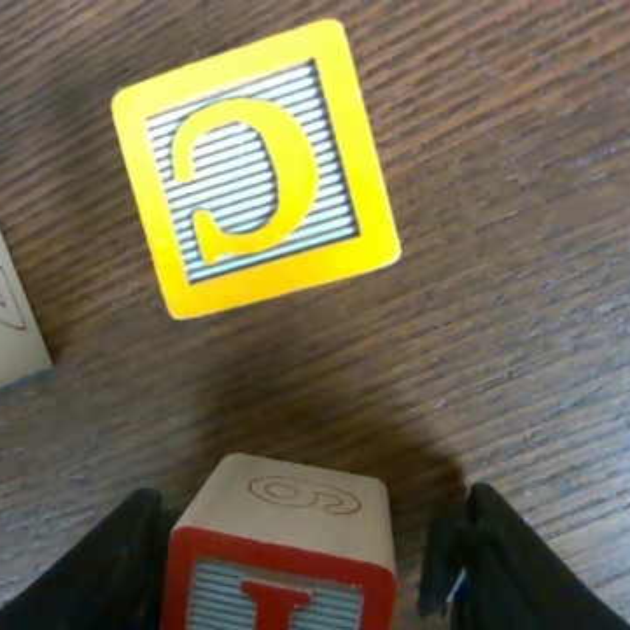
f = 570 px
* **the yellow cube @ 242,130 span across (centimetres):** 3.0
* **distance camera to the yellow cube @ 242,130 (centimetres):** 6.9
